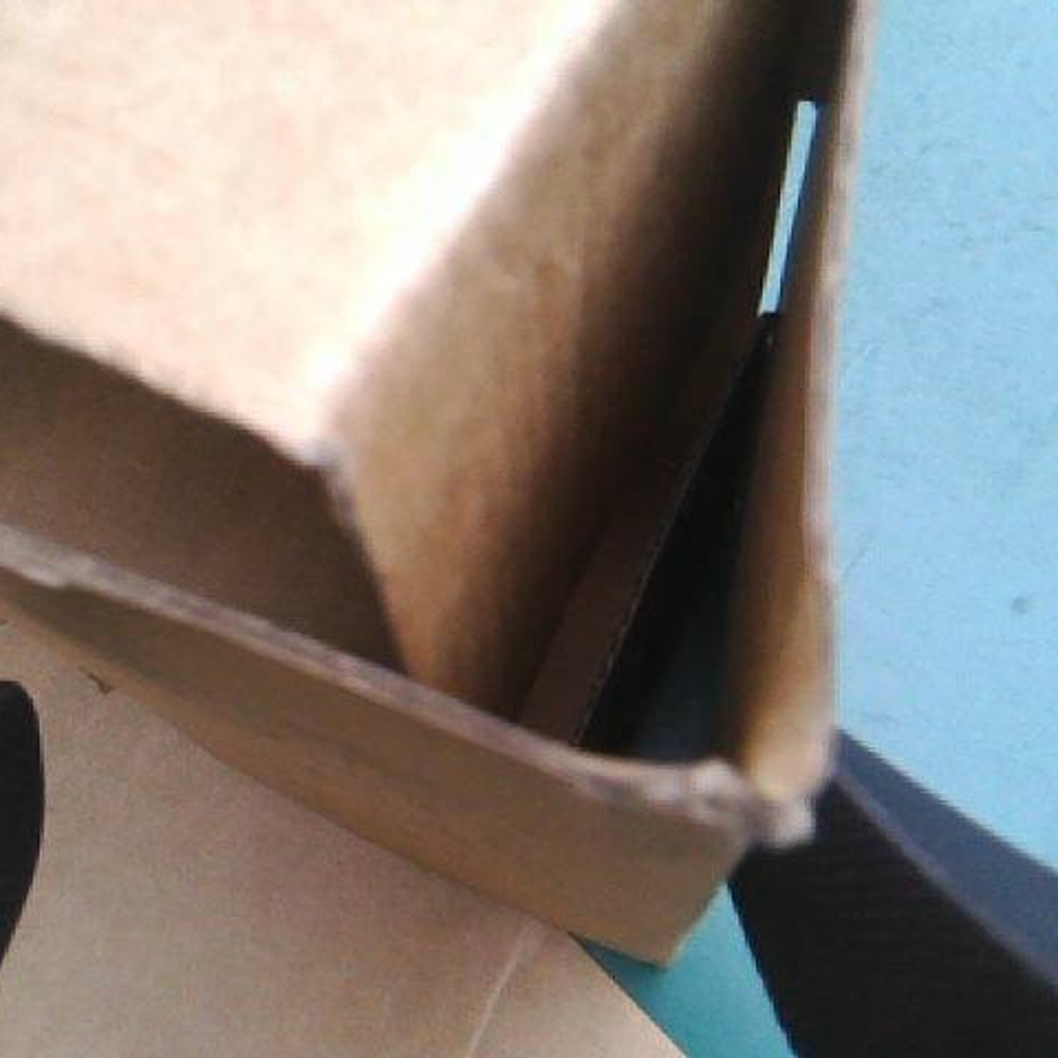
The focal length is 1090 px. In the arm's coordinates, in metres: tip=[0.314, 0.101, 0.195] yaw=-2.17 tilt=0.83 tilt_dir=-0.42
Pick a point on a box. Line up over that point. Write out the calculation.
Box: at (245, 545)
Spot straight below the gripper: (472, 871)
Gap right in the picture ≈ -0.055 m
Gap up in the picture ≈ 0.076 m
Picture right, in the arm's axes = (cos(yaw), sin(yaw)) = (cos(-2.17), sin(-2.17)) = (-0.564, -0.826)
Picture up, in the arm's axes = (-sin(yaw), cos(yaw)) = (0.826, -0.564)
Move = gap right · picture right + gap up · picture up = -0.055 · (-0.564, -0.826) + 0.076 · (0.826, -0.564) = (0.094, 0.003) m
Goal = tip + move = (0.314, 0.101) + (0.094, 0.003) = (0.408, 0.104) m
Length of the move = √(0.094² + 0.003²) = 0.094 m
Lined up before the move (within 0.02 m)? 0.094 ≥ 0.02, so no
